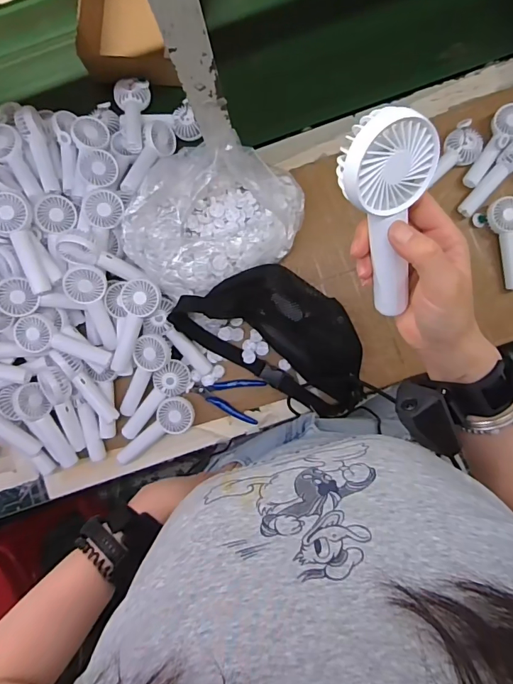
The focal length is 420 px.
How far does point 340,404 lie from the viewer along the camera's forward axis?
68.1 cm

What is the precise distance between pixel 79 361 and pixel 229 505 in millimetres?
462

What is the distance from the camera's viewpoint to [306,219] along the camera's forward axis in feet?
2.176

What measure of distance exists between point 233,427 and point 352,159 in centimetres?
54.3

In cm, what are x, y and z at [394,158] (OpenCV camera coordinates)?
(7.8, -10.3, 22.9)

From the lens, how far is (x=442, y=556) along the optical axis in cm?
22.1

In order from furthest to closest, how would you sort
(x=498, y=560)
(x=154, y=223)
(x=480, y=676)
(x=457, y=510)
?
(x=154, y=223) > (x=457, y=510) > (x=498, y=560) > (x=480, y=676)

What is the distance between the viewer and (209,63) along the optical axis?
0.409m

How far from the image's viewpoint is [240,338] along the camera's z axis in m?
0.691

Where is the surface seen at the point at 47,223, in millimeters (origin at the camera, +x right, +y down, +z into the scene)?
(-302, -173, 611)

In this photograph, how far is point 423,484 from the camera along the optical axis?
260mm

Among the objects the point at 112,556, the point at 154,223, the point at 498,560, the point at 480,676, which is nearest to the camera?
the point at 480,676

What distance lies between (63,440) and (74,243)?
0.309 metres

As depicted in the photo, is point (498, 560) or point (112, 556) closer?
point (498, 560)

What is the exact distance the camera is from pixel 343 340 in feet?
2.041

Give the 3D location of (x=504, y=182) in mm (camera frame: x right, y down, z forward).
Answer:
(405, -262, 665)

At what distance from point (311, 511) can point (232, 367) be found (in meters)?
0.438

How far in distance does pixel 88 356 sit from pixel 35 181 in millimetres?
285

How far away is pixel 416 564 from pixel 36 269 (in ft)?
1.905

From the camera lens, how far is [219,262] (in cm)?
61.6

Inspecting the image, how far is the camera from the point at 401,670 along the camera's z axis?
186 millimetres

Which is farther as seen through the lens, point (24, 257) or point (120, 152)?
point (120, 152)

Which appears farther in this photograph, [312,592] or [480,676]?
[312,592]
